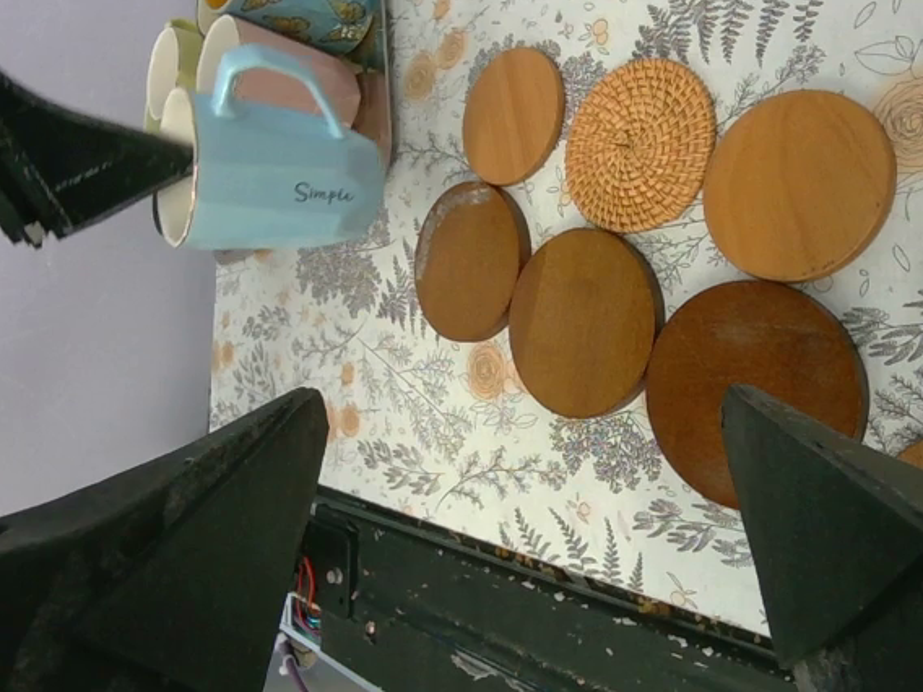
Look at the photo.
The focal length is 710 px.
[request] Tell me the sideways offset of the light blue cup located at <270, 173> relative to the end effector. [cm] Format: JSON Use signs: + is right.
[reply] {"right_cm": -13.5}
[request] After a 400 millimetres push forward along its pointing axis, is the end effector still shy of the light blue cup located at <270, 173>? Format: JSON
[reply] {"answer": false}
